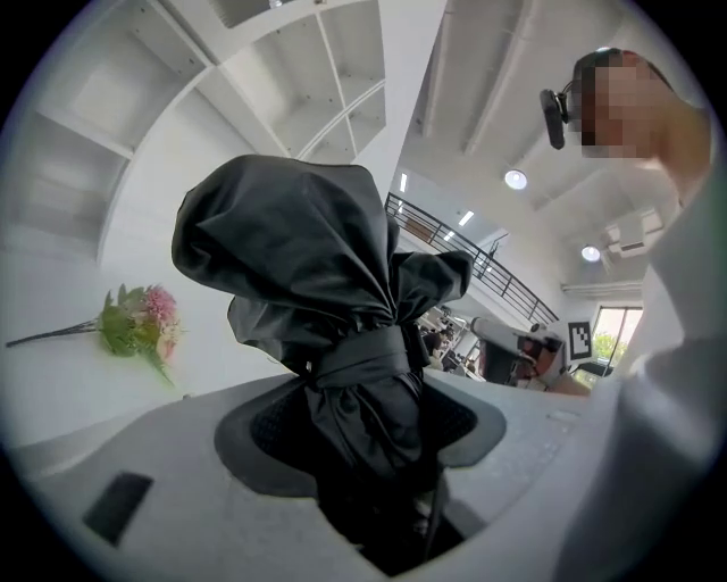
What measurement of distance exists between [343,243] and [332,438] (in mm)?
102

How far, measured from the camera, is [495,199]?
13.457 feet

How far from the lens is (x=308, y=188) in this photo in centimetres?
7.5

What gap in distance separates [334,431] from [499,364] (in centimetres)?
26.8

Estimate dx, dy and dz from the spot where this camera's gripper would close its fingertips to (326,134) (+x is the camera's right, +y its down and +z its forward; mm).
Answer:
(-188, -833, 578)

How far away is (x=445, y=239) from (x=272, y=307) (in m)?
5.411

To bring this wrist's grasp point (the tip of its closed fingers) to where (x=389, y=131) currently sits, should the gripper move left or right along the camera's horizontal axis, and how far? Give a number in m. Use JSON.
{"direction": "right", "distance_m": 0.237}

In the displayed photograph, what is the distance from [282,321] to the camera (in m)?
0.092

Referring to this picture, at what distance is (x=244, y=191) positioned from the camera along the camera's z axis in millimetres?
66

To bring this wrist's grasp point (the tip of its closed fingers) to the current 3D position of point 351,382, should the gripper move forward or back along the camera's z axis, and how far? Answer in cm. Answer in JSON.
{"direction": "back", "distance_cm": 2.7}

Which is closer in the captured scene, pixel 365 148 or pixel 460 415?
pixel 460 415

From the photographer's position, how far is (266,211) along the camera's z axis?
71mm

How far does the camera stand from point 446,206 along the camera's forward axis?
518.3cm

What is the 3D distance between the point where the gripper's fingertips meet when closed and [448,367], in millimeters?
4541

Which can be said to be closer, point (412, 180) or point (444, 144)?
point (444, 144)

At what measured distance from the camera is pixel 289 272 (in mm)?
84

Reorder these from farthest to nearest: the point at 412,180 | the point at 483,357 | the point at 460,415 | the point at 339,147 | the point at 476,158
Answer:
the point at 412,180
the point at 476,158
the point at 339,147
the point at 483,357
the point at 460,415

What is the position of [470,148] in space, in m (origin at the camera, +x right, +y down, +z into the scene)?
(3.168, -4.065, 3.641)

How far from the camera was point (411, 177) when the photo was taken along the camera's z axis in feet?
16.889

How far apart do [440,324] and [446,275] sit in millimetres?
4821

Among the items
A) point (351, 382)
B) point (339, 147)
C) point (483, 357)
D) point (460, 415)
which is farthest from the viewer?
point (339, 147)

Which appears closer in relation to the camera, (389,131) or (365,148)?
(365,148)

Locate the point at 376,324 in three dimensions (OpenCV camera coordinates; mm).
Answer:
(8, 21, 94)

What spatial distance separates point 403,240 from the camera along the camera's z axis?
15.188ft

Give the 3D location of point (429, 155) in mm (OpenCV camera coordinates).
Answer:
(2118, -4140, 4335)

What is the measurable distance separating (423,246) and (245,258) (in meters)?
4.875

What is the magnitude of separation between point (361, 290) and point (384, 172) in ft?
6.895
